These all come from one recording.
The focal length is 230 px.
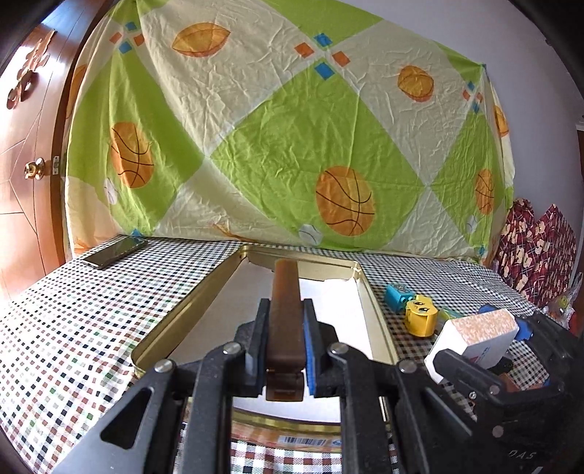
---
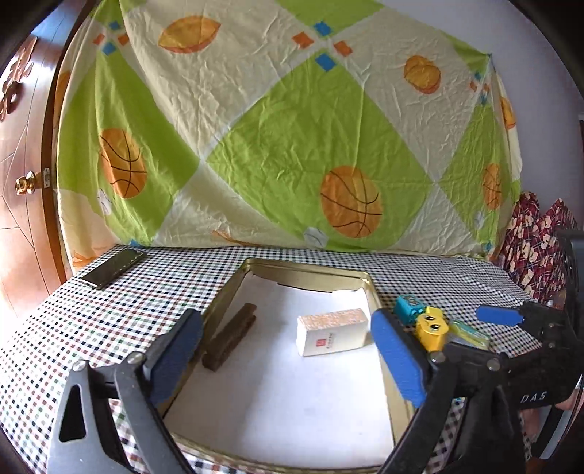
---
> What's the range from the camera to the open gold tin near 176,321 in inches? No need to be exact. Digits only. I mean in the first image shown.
7
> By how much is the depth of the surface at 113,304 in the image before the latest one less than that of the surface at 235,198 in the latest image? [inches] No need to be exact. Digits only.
9
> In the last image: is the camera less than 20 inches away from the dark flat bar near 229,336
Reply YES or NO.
YES
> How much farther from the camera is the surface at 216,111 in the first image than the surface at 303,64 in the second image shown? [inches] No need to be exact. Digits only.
2
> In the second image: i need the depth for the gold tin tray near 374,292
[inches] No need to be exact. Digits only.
11
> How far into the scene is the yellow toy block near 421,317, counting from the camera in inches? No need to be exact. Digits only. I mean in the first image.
9
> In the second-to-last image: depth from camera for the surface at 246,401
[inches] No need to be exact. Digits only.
6
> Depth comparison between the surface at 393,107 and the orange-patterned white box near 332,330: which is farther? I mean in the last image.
surface at 393,107
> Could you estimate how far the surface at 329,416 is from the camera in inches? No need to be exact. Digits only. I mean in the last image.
6
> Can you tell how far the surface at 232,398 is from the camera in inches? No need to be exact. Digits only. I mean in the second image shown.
7
